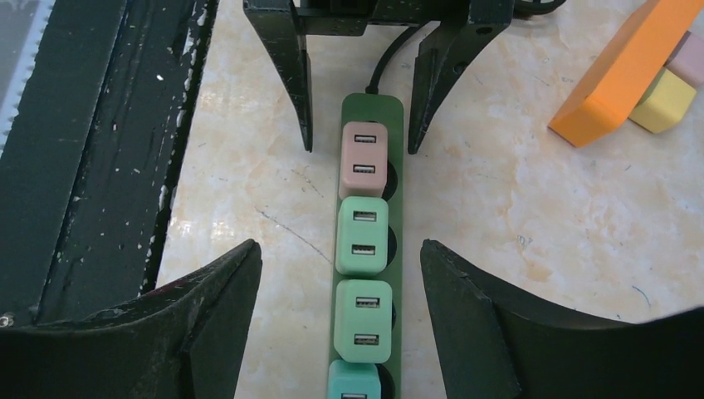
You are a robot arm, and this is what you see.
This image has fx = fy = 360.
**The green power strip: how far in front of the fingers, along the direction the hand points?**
About 5.5 inches, forward only.

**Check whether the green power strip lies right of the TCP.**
yes

